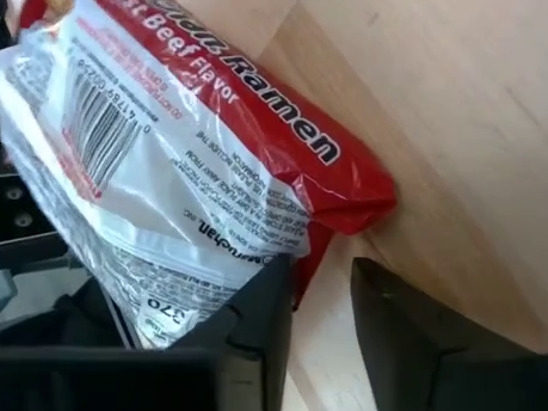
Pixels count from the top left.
The surface at (114, 220) — depth in cm? No need to be exact. Write numbers in words.

Twelve centimetres

Report the depth value at the surface at (242, 34). (in cm) No need to be exact. Write numbers in words.

Thirteen centimetres

is the surface at (82, 167) closer than 9.7 centimetres to the camera

No

I want to know how far the surface at (542, 255) is from the camera. (in cm) No need to be exact. Write numbers in words.

Eight centimetres

